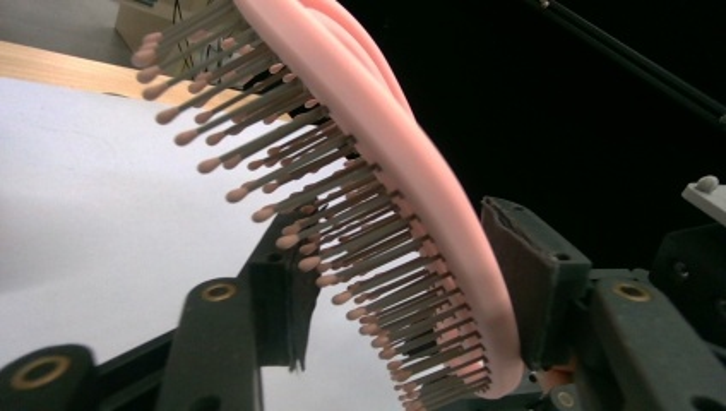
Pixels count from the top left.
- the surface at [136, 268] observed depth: 22.3 cm
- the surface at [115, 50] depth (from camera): 155.6 cm
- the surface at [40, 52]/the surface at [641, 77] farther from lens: the surface at [641, 77]
